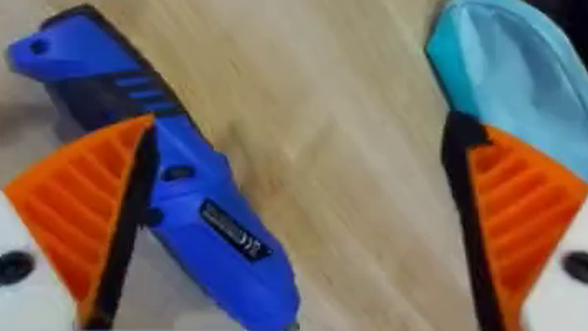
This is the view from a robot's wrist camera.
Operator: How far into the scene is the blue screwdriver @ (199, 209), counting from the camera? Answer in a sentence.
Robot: From the lens, the blue screwdriver @ (199, 209) is about 289 mm away.
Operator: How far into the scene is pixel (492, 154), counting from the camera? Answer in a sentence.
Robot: From the lens, pixel (492, 154) is about 174 mm away.
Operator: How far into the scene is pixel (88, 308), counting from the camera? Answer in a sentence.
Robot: From the lens, pixel (88, 308) is about 150 mm away.
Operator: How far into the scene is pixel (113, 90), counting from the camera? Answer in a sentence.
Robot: From the lens, pixel (113, 90) is about 264 mm away.
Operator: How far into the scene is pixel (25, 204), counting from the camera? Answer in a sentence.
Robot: From the lens, pixel (25, 204) is about 170 mm away.
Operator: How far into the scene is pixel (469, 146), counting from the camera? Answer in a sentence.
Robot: From the lens, pixel (469, 146) is about 178 mm away.
